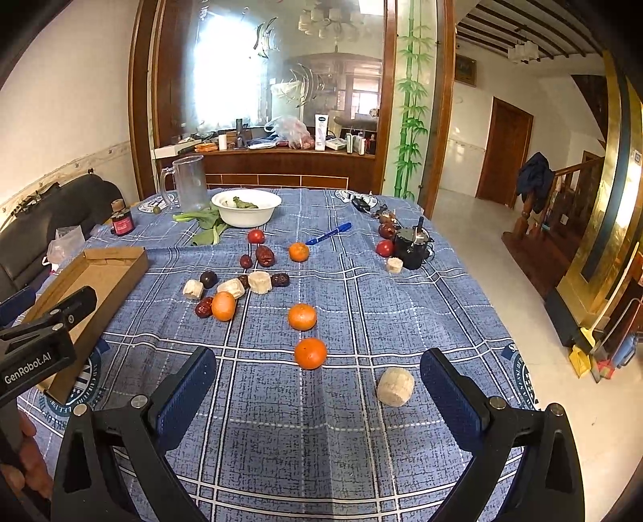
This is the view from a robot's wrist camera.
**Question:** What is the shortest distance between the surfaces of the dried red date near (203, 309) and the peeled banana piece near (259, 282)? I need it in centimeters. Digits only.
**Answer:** 5.6

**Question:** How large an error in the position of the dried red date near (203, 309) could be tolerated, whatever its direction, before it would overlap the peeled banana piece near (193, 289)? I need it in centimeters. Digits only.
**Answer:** 1.6

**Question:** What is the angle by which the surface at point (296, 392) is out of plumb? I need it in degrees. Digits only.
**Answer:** 90

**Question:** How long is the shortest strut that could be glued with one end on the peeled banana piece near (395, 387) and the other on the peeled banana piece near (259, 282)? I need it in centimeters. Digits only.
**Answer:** 19.4

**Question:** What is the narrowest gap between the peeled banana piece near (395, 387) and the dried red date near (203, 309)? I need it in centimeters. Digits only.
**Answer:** 21.4

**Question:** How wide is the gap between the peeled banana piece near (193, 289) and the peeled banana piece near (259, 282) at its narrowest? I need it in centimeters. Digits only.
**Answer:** 6.5

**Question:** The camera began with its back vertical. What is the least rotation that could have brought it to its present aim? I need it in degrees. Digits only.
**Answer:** 33

